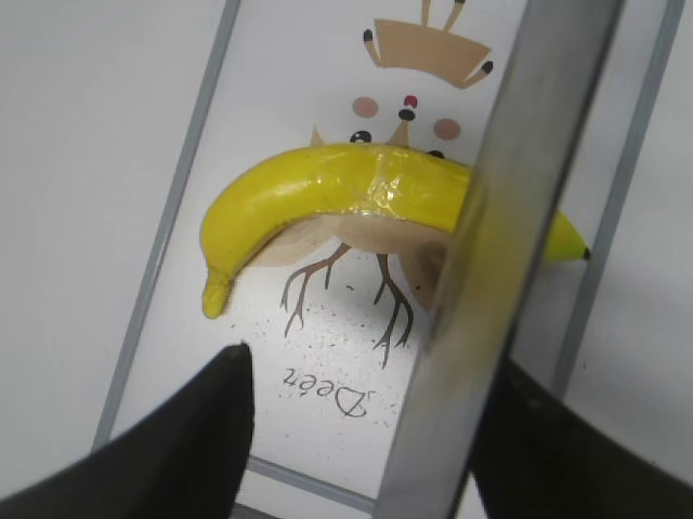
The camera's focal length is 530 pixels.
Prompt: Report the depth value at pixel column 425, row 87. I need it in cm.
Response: The camera is 27.3 cm from pixel column 425, row 87.

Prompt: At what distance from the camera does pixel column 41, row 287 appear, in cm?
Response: It's 29.7 cm away.

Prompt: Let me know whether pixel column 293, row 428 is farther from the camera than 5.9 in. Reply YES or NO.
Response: YES

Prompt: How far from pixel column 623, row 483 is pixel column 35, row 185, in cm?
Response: Roughly 31.7 cm.

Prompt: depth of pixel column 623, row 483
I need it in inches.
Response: Roughly 2.7 in from the viewpoint.

